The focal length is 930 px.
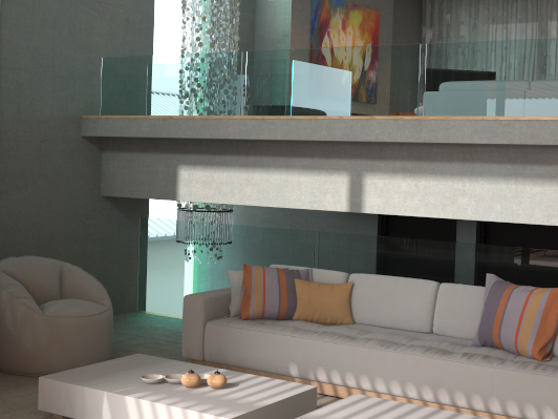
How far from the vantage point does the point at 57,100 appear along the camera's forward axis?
28.0 ft

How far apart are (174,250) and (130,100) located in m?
1.57

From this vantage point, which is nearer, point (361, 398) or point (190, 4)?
point (361, 398)

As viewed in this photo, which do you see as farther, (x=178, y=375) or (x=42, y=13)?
(x=42, y=13)

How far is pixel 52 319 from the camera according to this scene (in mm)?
6699

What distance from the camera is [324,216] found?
964 centimetres

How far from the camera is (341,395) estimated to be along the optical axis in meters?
6.32

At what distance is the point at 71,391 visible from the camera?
18.1ft

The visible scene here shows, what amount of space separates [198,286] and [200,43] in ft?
8.19

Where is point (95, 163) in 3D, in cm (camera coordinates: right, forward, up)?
(-178, 900, 45)

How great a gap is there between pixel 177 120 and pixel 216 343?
225 cm

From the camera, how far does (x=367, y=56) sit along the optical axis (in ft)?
24.1

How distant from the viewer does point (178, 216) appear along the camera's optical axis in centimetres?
977

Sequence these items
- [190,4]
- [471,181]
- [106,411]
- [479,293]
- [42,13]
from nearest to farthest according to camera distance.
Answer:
[106,411], [479,293], [471,181], [42,13], [190,4]

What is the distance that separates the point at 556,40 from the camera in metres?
6.53

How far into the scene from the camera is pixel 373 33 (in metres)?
12.5

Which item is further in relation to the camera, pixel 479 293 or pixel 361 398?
pixel 479 293

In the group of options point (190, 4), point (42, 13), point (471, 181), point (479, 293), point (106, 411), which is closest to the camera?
point (106, 411)

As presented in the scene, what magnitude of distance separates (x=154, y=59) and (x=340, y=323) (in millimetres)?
3177

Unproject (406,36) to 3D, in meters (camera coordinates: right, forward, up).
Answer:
(2.02, 14.62, 2.75)

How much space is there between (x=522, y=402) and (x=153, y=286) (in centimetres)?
472

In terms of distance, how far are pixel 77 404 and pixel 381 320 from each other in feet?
7.92

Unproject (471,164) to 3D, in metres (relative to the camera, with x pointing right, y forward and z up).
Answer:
(1.46, 6.99, 0.34)
